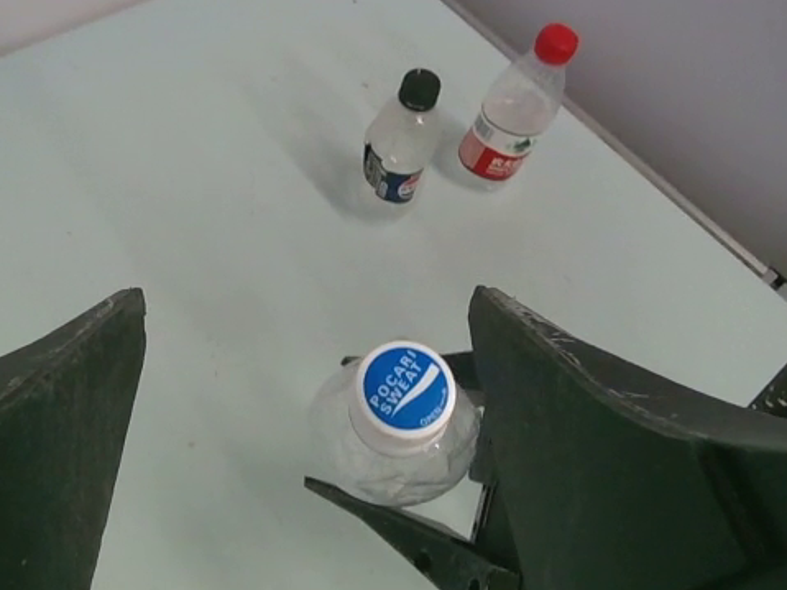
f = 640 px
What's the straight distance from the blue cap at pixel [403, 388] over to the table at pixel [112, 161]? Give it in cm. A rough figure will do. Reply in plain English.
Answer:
Straight-line distance, the blue cap to the table: 49 cm.
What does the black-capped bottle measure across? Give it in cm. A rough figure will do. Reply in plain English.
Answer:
For the black-capped bottle, the width is 5 cm.
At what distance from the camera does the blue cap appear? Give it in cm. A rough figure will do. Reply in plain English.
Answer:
In camera coordinates, the blue cap has a depth of 18 cm.
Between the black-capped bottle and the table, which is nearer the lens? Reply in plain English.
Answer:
Of the table and the black-capped bottle, the shallower in depth is the black-capped bottle.
